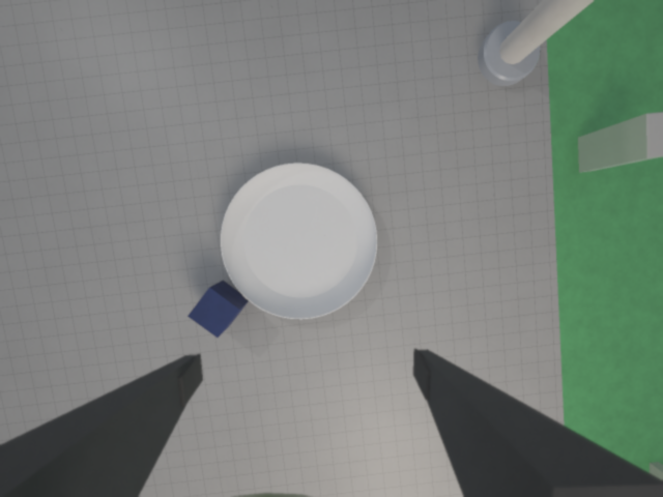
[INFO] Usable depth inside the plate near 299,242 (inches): 1
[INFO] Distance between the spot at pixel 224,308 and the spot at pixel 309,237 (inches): 7
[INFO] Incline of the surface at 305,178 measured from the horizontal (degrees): 27
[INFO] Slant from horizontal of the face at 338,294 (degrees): 30
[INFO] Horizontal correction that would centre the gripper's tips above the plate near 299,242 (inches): 2
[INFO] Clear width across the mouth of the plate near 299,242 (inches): 10
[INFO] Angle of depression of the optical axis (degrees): 85
